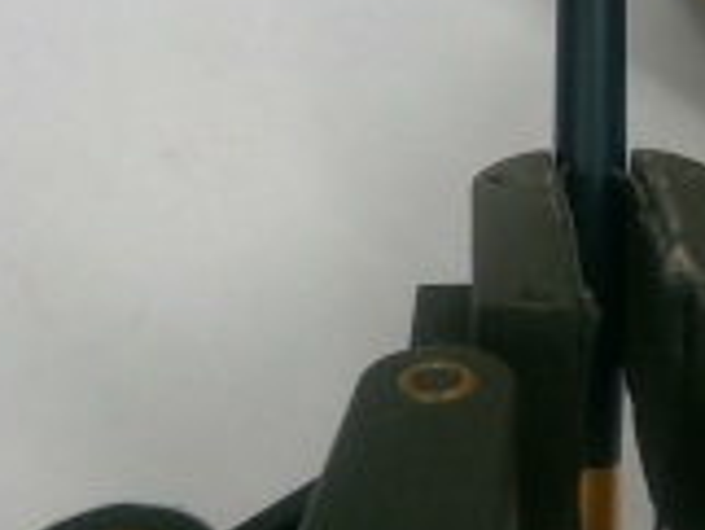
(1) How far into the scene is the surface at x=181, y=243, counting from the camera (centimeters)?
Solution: 17.0cm, roughly.
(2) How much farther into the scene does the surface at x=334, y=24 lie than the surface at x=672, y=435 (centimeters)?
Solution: I'd say 9.6cm.
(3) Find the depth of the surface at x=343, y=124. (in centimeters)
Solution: Approximately 17.0cm.
